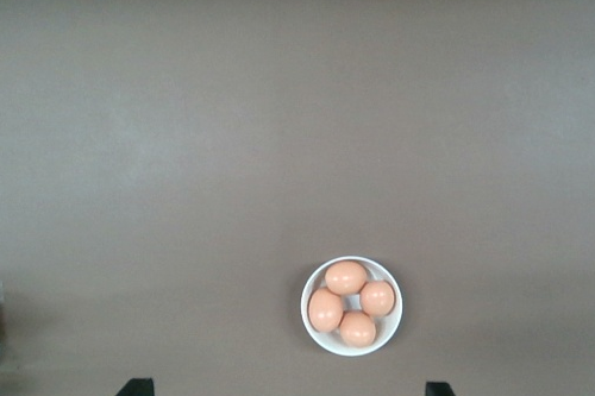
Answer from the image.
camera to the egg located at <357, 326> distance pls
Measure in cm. 53.5 centimeters or so.
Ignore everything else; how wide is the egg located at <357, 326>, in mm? Just about 42 millimeters.
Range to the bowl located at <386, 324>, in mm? 559 millimeters.
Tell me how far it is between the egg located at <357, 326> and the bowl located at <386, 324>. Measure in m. 0.044 meters
